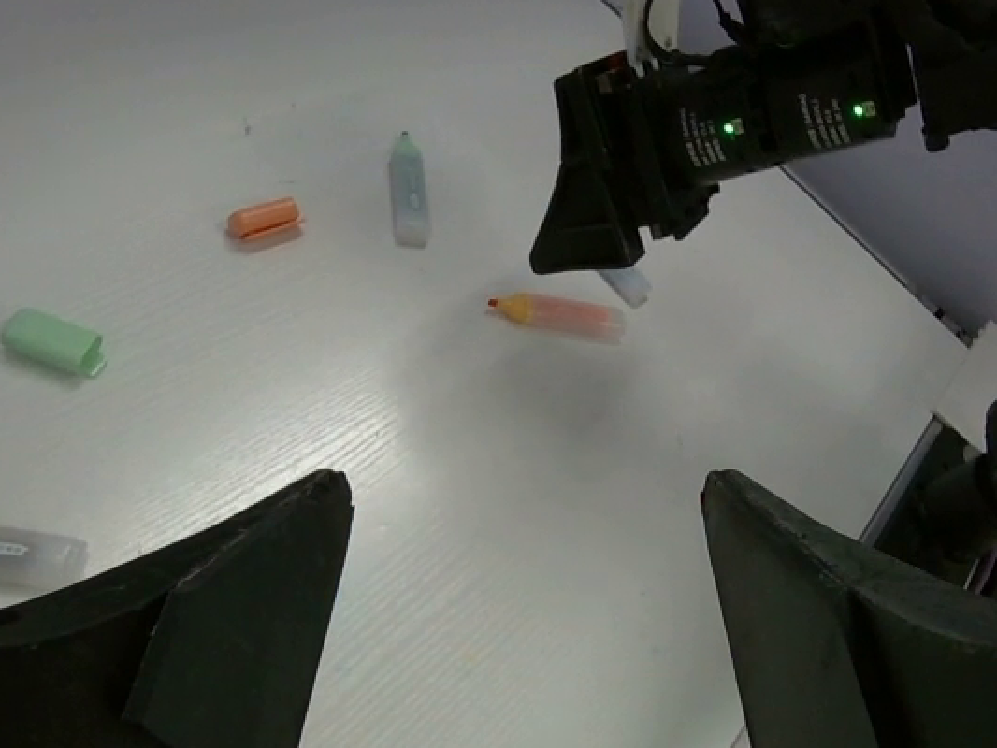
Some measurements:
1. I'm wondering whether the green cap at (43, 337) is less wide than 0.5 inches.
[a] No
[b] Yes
a
